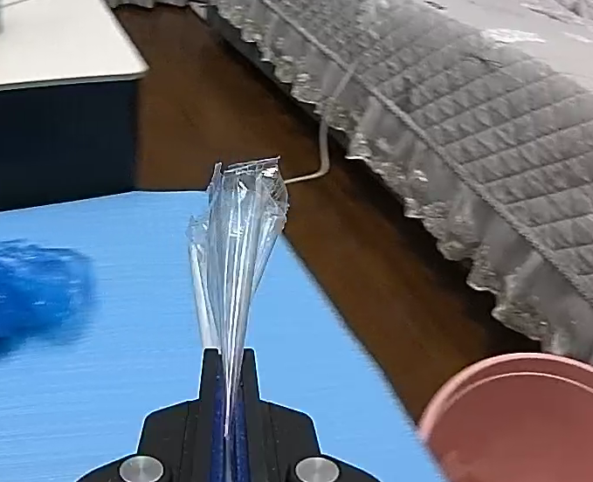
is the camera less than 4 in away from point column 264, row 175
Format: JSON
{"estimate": false}

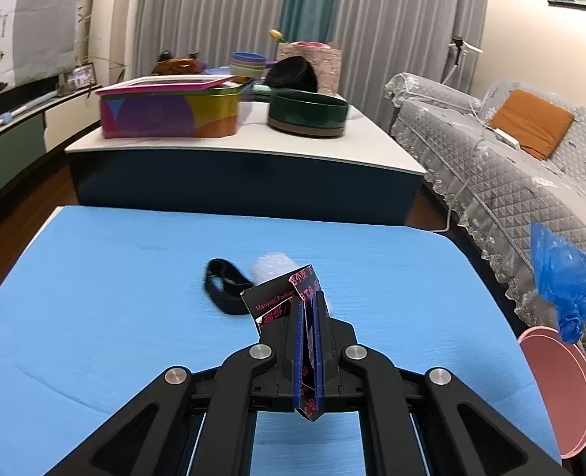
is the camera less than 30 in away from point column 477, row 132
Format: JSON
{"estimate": false}

